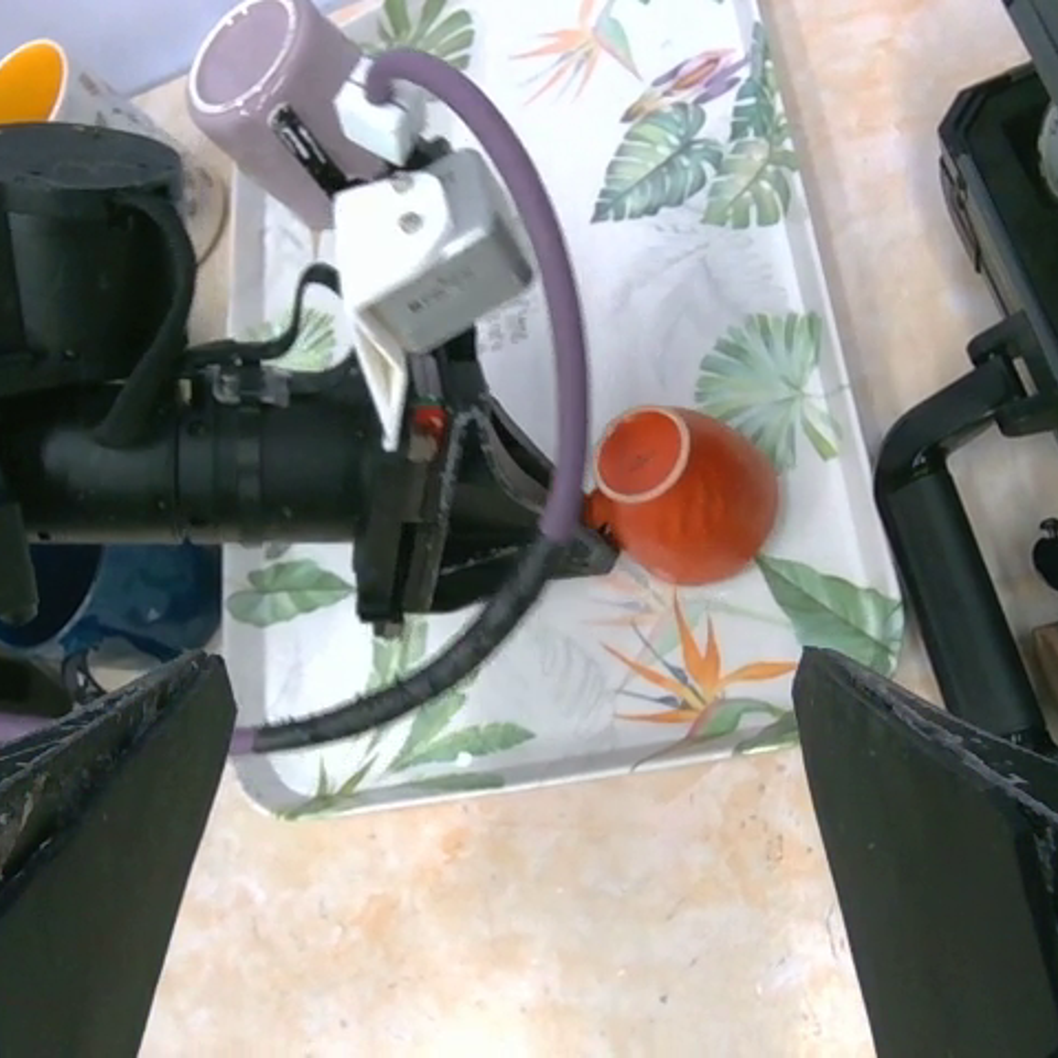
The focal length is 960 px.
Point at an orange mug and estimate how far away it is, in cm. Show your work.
Pixel: (688, 490)
Opposite edges: (637, 558), (725, 426)
Apparent size = √((725 - 637)² + (558 - 426)²) = 159 px
Real size ≈ 5.7 cm
Depth = focal length × real size / apparent size = 960 × 5.7 / 159 = 34.4 cm
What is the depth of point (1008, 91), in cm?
32.4
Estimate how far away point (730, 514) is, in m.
0.343
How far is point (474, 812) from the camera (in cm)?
40.0
